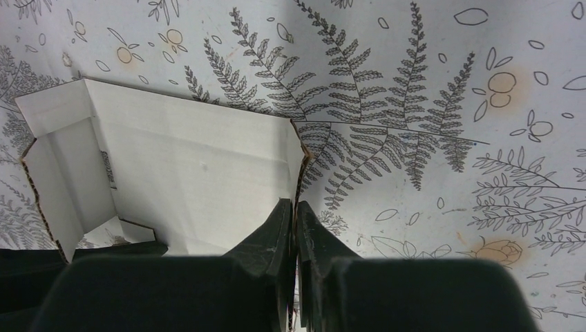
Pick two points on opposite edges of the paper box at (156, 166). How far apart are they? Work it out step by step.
Actual span ≈ 14.7 cm
Edge pixels: (26, 172), (306, 161)
Span in pixels = √((306 − 26)² + (172 − 161)²) = 280 px
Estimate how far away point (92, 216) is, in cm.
20.1
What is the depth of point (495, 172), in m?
0.13
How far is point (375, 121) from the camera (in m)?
0.13
